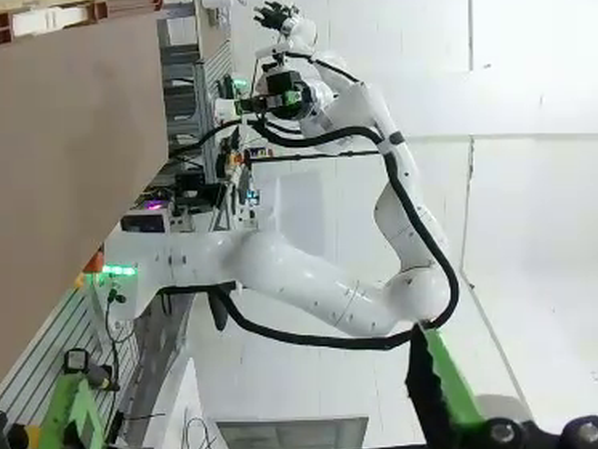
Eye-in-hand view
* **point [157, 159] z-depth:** 1.16 m
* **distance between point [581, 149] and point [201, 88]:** 3.48 m
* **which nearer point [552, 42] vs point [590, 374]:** Point [590, 374]
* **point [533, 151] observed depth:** 4.62 m
